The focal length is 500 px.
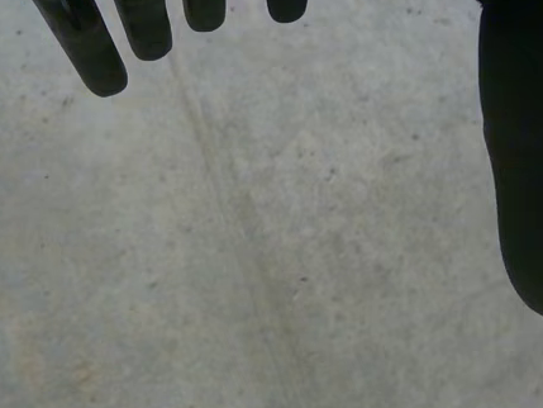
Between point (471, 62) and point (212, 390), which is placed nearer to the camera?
point (212, 390)

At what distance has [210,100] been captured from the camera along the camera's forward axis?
786 mm

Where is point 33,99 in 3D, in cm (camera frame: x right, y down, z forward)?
(-32.8, -14.4, 71.0)

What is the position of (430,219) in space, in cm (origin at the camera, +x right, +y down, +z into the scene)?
(27.7, 2.8, 84.6)

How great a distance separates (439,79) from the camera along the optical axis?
93.0cm

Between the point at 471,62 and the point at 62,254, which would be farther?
the point at 471,62

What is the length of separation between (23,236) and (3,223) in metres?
0.029

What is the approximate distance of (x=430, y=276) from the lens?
81.7cm

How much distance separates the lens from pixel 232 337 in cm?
70.2

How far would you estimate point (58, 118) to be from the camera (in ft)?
2.339

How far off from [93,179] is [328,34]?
473mm

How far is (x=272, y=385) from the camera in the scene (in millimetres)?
699

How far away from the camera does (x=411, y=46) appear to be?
0.931m

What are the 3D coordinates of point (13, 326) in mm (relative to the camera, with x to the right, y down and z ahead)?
(-319, 152, 632)

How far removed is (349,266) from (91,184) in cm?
40.0

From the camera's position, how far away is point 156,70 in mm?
774

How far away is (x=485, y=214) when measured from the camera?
2.893ft

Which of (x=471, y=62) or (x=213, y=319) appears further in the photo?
(x=471, y=62)

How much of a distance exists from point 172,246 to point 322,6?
1.666 ft

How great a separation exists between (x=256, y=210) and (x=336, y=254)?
14.3 cm

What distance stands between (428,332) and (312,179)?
0.313 m
